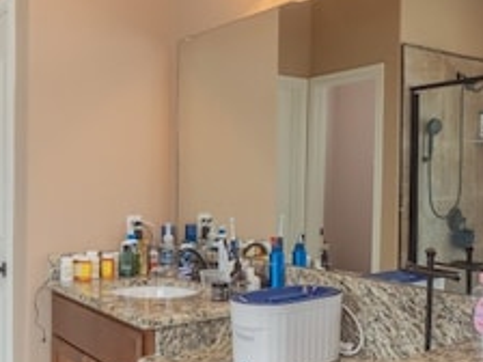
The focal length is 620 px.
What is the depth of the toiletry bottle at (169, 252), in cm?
263.3
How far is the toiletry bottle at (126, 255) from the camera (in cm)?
254.5
